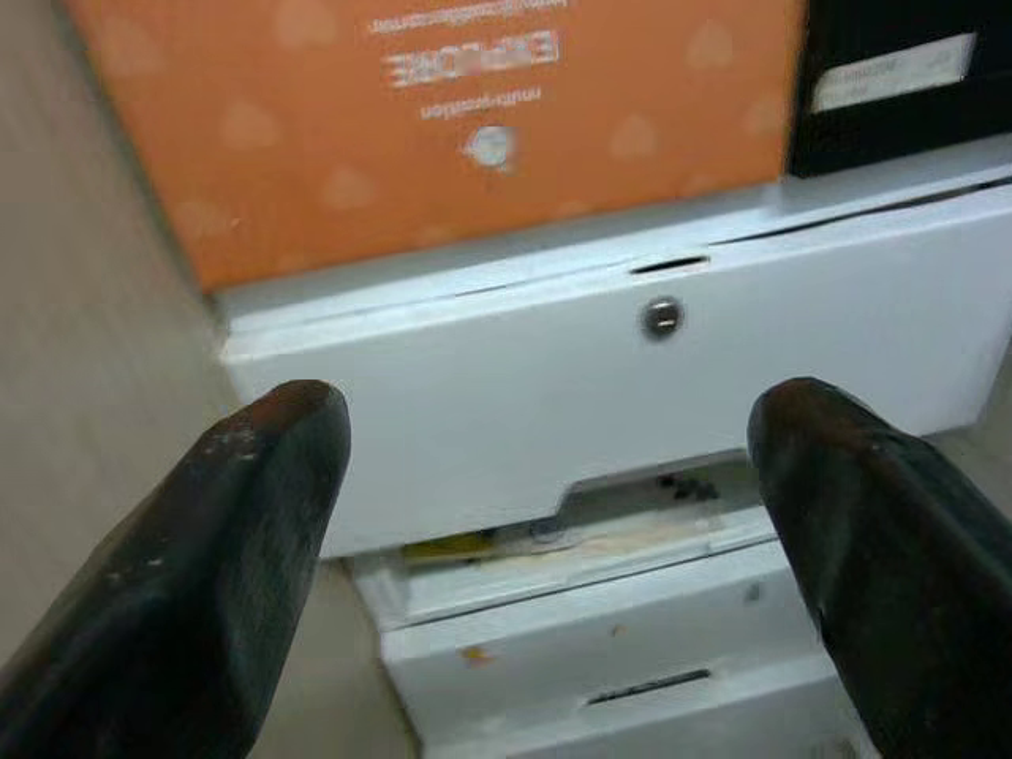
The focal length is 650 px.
the round lock z-depth: 0.320 m
required jaw opening for the round lock: 0.020 m
